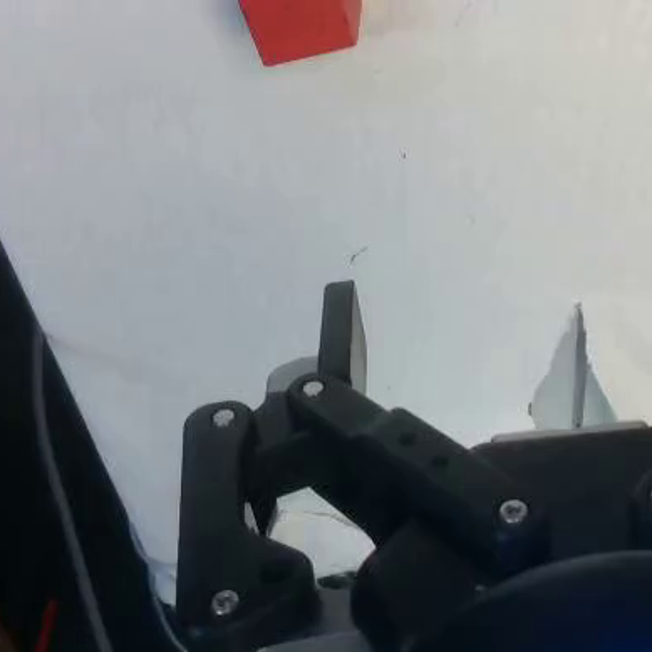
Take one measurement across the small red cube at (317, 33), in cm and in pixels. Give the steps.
Physical size ≈ 5.3 cm
Opposite edges: (250, 33), (357, 33)
Size in pixels = 357 − 250 = 107 px
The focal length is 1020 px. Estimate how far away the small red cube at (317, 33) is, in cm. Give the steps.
Distance from the camera = focal length × physical size ÷ size in pixels = 1020 × 5.3 ÷ 107 = 50.5 cm
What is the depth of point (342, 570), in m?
0.919
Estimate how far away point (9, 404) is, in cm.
130.0
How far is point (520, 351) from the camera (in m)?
0.729
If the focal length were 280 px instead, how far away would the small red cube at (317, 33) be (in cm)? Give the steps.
Distance from the camera = focal length × physical size ÷ size in pixels = 280 × 5.3 ÷ 107 = 13.9 cm
